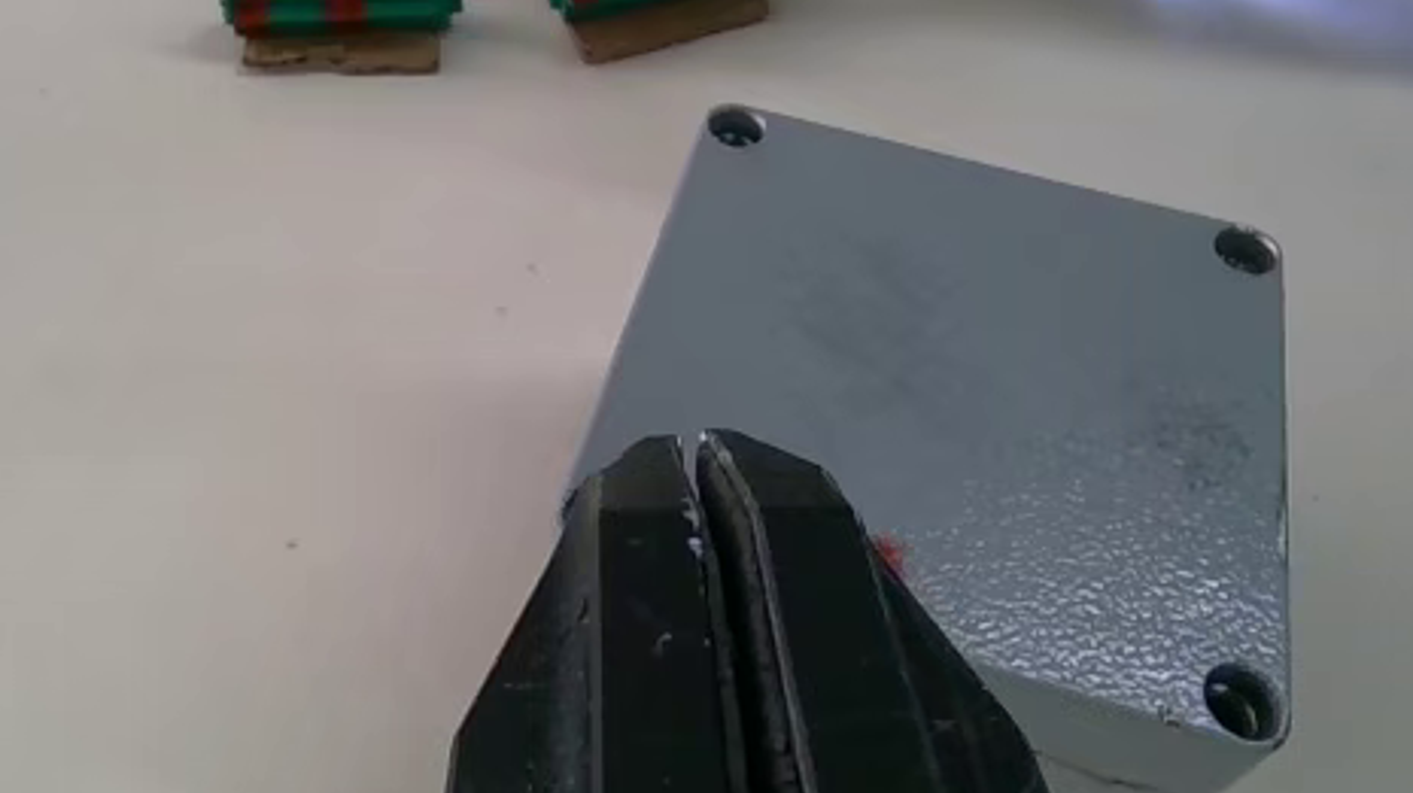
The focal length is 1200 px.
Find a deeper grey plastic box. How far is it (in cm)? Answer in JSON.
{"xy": [1031, 366], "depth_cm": 13.9}
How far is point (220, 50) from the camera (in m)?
0.256
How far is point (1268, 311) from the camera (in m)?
0.145
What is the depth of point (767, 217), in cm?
15.2
